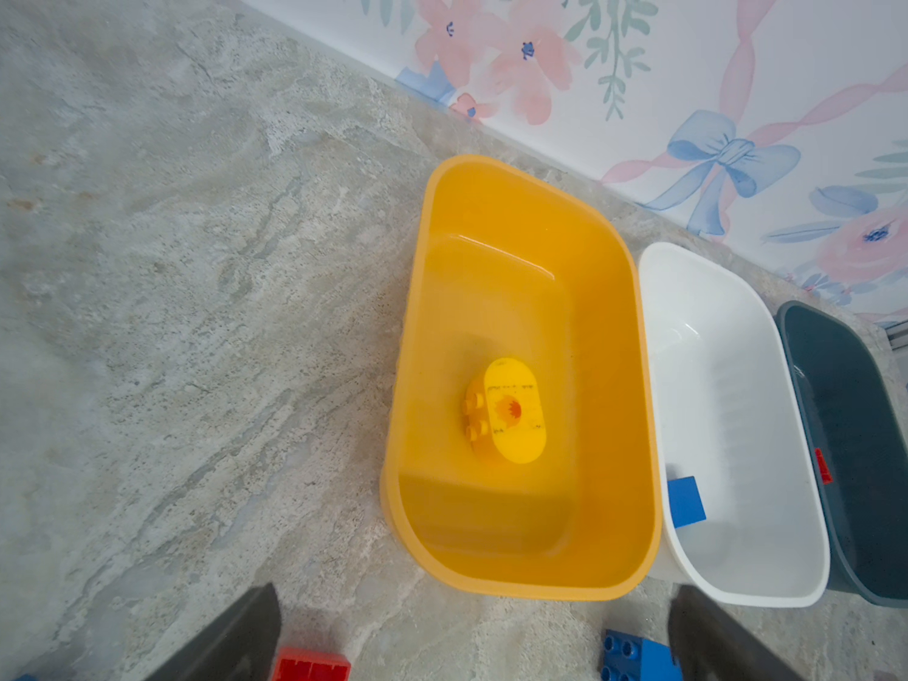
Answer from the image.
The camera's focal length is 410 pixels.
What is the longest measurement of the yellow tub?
about 0.245 m
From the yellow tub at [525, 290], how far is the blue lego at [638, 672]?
about 0.250 m
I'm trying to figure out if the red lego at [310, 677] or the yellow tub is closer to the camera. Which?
the red lego
